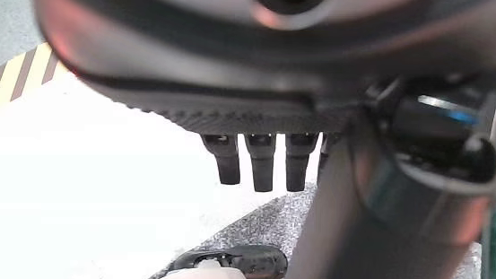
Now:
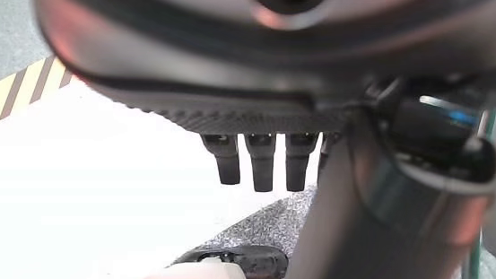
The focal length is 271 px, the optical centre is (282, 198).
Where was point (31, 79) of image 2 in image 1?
[12, 74]
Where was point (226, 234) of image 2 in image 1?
[222, 234]
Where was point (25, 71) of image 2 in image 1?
[5, 66]
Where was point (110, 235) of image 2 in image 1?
[101, 238]
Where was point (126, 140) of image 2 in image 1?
[114, 138]
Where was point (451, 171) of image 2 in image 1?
on the gripper
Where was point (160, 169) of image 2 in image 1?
[152, 168]
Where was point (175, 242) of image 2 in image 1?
[170, 244]
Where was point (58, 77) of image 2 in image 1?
[41, 72]
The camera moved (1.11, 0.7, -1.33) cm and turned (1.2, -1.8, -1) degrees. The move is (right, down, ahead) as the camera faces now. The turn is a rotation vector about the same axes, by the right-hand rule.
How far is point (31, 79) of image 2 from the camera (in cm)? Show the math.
Match in image 1: (12, 74)
Lens distortion: small
Without the rotation = (12, 74) rotated by (-1.2, 1.8, 1) degrees = (33, 80)
Disparity in x = 33 - 31 = 2 px, too small to triangulate
Depth: about 49.4 cm
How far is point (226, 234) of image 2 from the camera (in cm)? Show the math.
Match in image 1: (222, 234)
Lens distortion: small
Without the rotation = (222, 234) rotated by (-1.2, 1.8, 1) degrees = (230, 239)
Disparity in y = 239 - 234 = 5 px, too small to triangulate
Depth: about 49.2 cm
